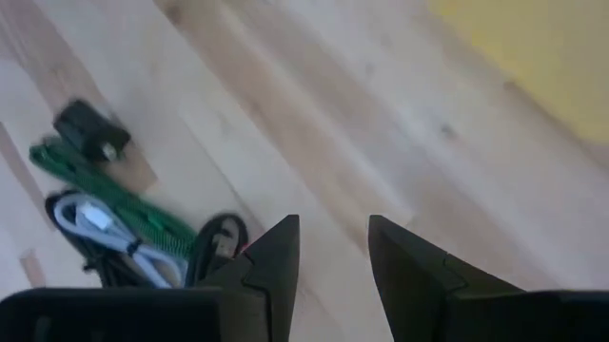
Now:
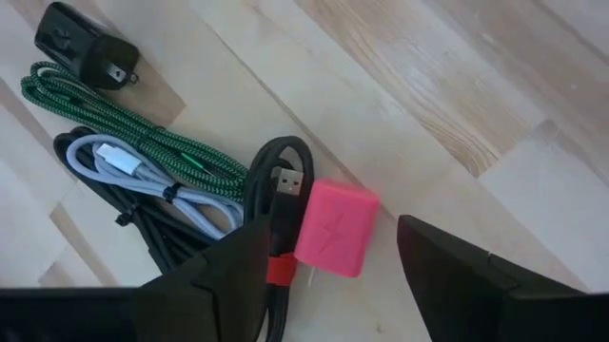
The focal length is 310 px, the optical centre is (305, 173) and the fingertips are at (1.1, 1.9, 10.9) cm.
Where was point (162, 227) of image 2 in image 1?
[119, 276]
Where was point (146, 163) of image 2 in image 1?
[116, 222]
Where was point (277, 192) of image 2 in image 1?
[215, 254]
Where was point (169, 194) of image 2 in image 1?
[131, 249]
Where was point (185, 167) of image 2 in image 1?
[147, 228]
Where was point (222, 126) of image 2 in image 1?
[183, 199]
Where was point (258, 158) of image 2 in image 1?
[205, 226]
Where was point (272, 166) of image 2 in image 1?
[215, 233]
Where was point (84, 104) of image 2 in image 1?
[77, 171]
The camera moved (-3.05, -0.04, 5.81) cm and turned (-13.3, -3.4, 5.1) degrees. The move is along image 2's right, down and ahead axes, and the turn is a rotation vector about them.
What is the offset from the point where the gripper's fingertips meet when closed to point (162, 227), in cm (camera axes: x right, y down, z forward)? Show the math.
In image 1: (119, 276)
Lens distortion: small, but the parallax is too slight for a reliable depth
Depth ≈ 18.2 cm
Right of the camera = (x - centre x) × depth / focal length = (162 - 305) × 18.2 / 310 = -8.4 cm
Down from the camera = (y - centre y) × depth / focal length = (227 - 173) × 18.2 / 310 = 3.2 cm
Offset = (right, down, depth) - fingertips = (-8.4, 3.2, 18.2) - (1.1, 1.9, 10.9) = (-9.5, 1.3, 7.3) cm
Would closing now pinch that exact spot? no
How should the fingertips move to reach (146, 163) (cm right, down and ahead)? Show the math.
In image 1: (116, 222)
Lens distortion: small
Corrected for the turn = (116, 222) rotated by (13.3, 3.4, -5.1) degrees = (145, 164)
Shift in x = 145 - 146 = -1 px, too small to triangulate
Depth ≈ 18.2 cm
Right of the camera = (x - centre x) × depth / focal length = (146 - 305) × 18.2 / 310 = -9.3 cm
Down from the camera = (y - centre y) × depth / focal length = (163 - 173) × 18.2 / 310 = -0.6 cm
Offset = (right, down, depth) - fingertips = (-9.3, -0.6, 18.2) - (1.1, 1.9, 10.9) = (-10.4, -2.5, 7.3) cm
Would closing now pinch that exact spot? no
